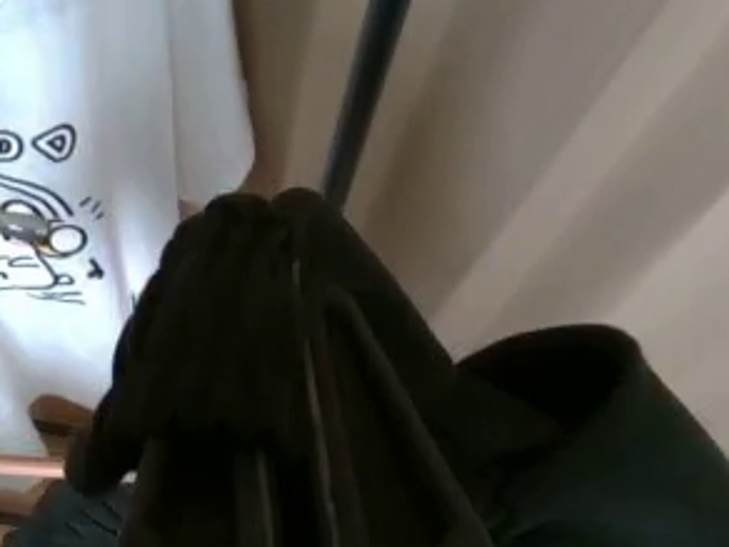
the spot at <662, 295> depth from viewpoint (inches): 38.1
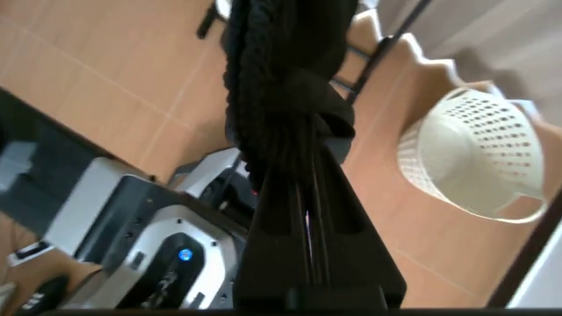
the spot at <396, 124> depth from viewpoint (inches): 49.8
